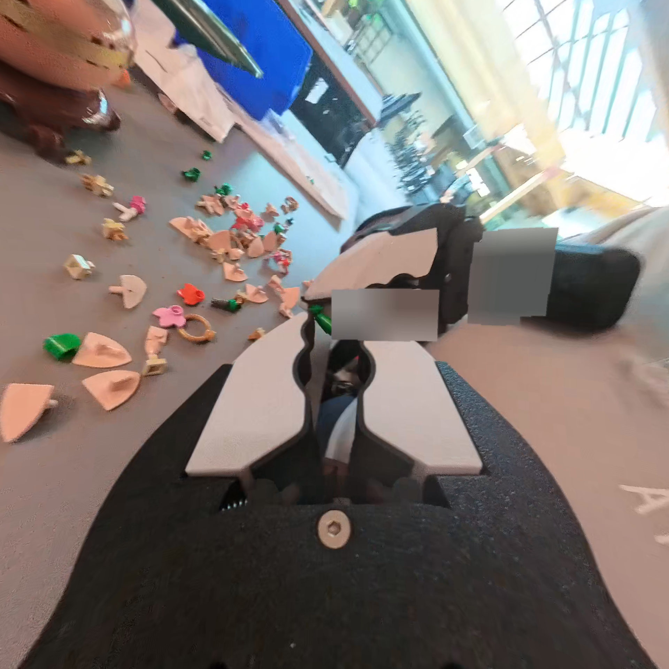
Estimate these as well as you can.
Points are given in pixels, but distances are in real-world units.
point-to-point distance the point at (8, 224)–the point at (195, 370): 101 mm
the point at (251, 354) depth estimate: 99 mm
the point at (8, 224) depth from viewpoint: 124 mm
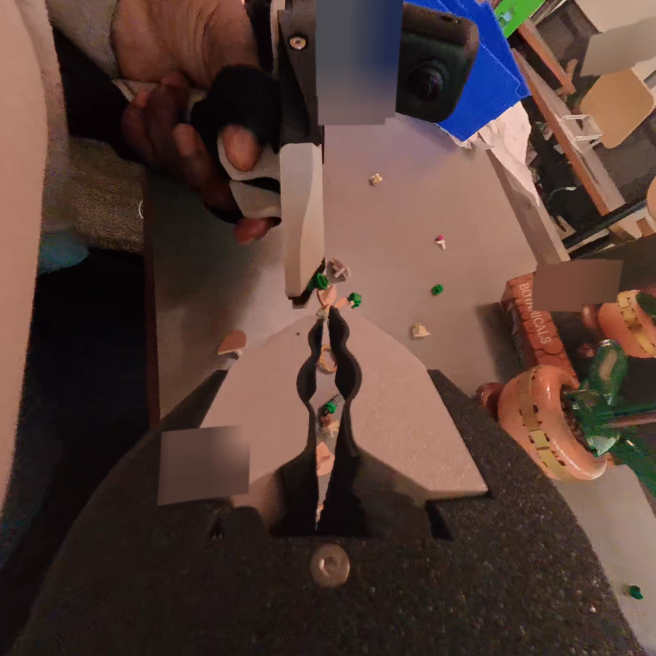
point-to-point distance the point at (63, 359)–the grey table @ (384, 228): 270 mm
the grey table @ (384, 228) depth estimate: 315 mm
the point at (393, 277) depth from viewpoint: 290 mm
